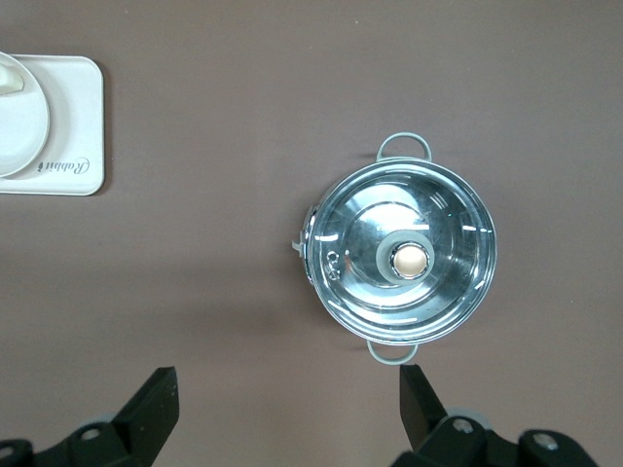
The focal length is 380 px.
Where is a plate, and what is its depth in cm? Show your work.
Location: (19, 127)
Edge pixels: (24, 66), (24, 166)
Size in pixels = 166 - 66 = 100 px
Real size ≈ 16.0 cm
Distance from the camera = focal length × real size / size in pixels = 380 × 16.0 / 100 = 60.8 cm
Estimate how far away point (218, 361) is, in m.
0.642
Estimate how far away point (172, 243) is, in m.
0.626
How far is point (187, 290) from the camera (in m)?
0.633
